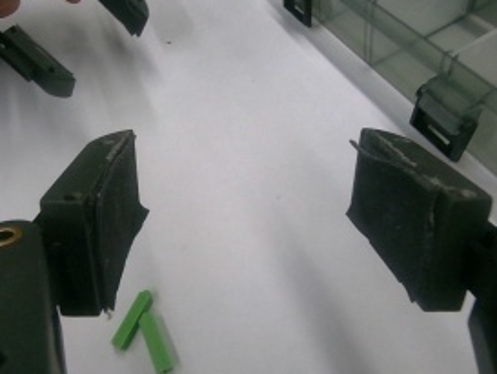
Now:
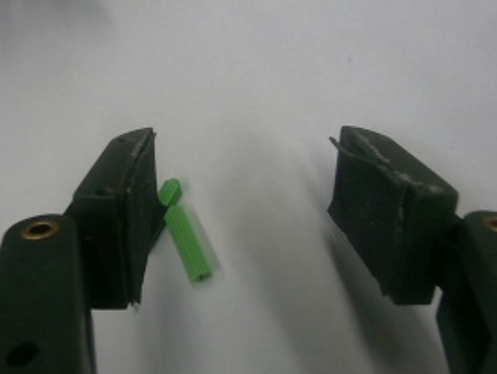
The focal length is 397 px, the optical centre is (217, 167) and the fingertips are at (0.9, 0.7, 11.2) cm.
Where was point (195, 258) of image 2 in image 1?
[161, 356]
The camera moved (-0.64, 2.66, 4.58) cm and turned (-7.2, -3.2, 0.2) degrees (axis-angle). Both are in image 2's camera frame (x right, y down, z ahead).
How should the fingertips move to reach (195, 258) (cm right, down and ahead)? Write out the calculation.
Same point in image 1: (161, 356)
Lens distortion: small
Without the rotation = (161, 356) rotated by (7.2, 3.2, -0.2) degrees = (186, 297)
Shift in y = 297 − 258 = 39 px
Pixels from centre = 297 − 167 = 130 px
Depth = (focal length × move down − pixels from centre × move ahead) / shift = (397 × 2.66 − 130 × 4.58) / 39 = (1056.02 − 595.4) / 39 = 460.62 / 39 = 11.8 cm
Right of the camera = (x − centre x) × depth / focal length = (195 − 217) × 11.8 / 397 = -0.7 cm
Down from the camera = (y − centre y) × depth / focal length = (258 − 167) × 11.8 / 397 = 2.7 cm
From the fingertips = (right, down, depth) − fingertips = (-0.7, 2.7, 11.8) − (0.9, 0.7, 11.2) = (-1.6, 2.0, 0.6) cm
If I closed now, would that point be between the fingertips? no
